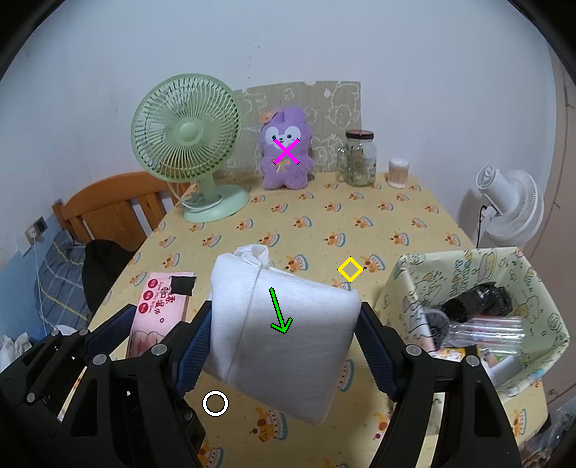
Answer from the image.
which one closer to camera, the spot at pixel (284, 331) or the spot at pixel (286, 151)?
The spot at pixel (284, 331)
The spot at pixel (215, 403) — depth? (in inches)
~7.3 inches
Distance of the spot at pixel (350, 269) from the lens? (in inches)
~12.6 inches
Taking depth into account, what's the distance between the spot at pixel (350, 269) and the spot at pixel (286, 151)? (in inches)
~13.6 inches
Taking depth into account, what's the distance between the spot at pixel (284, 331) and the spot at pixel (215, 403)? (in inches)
~6.8 inches
